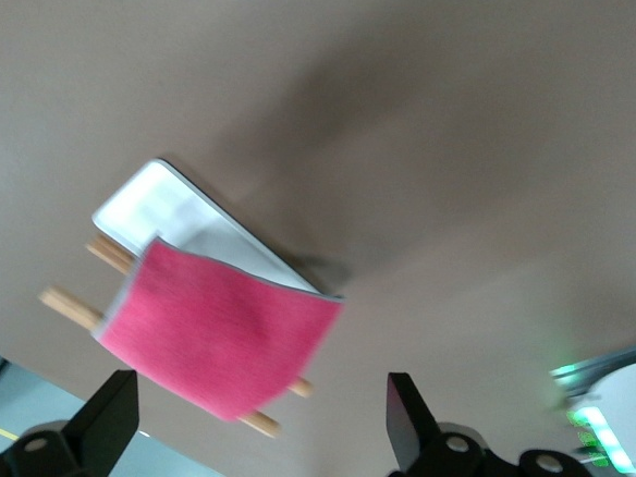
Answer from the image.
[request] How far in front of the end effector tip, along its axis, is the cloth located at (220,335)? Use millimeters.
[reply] 179 millimeters
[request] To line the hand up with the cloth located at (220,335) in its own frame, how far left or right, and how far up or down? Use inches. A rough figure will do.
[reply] 2 inches left, 2 inches down
